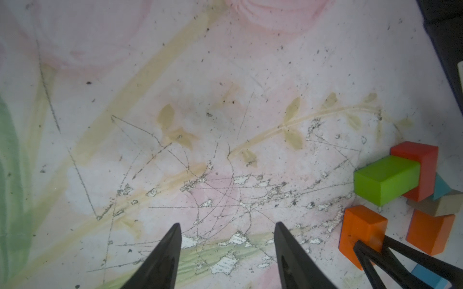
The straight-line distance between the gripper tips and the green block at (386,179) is 18.4 cm.
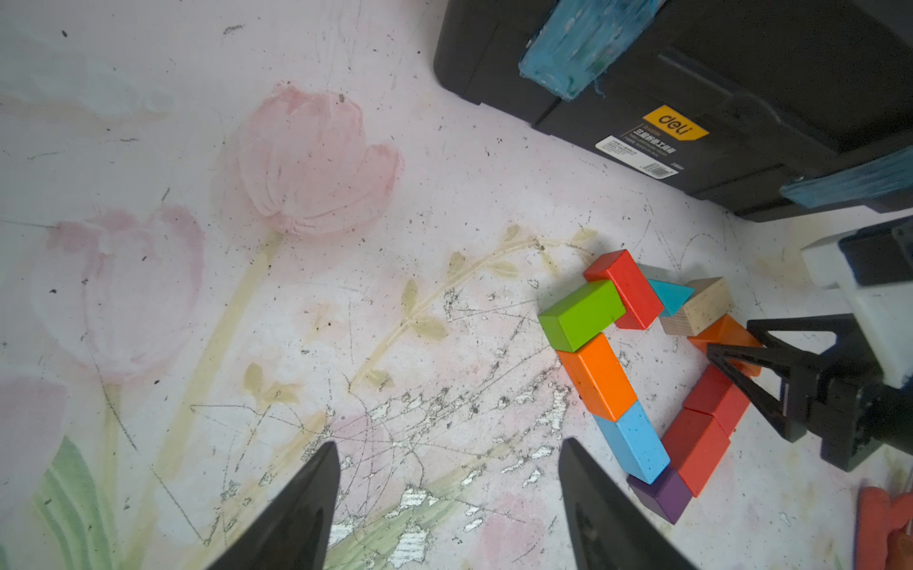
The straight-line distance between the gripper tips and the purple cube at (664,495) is 25.8 cm.
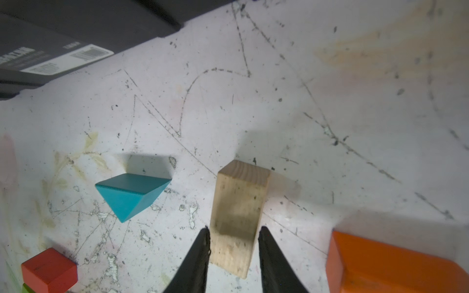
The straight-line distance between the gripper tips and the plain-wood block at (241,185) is 2.9 cm.
